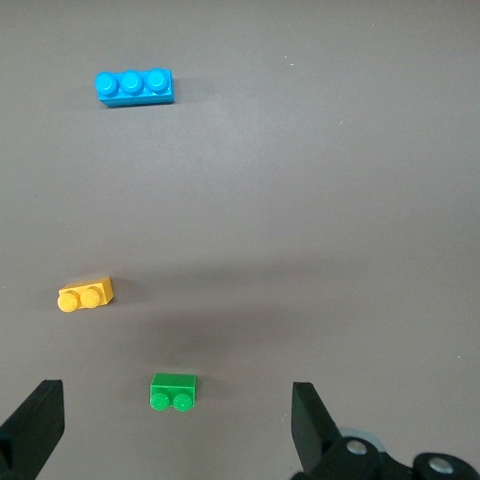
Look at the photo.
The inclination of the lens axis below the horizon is 81 degrees.
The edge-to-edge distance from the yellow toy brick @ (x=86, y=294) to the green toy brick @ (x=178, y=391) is 13 cm.
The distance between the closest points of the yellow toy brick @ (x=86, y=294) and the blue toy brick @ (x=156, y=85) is 23 cm.
